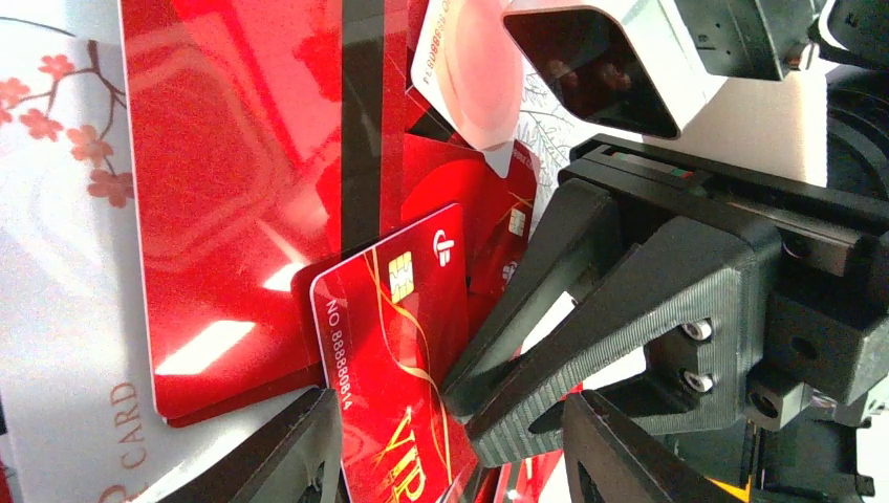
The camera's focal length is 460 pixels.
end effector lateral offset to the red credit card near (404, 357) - left by 1.3 centimeters
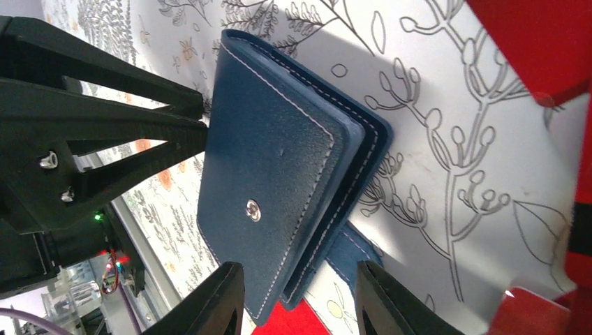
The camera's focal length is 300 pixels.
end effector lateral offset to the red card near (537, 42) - right by 4.8 centimeters
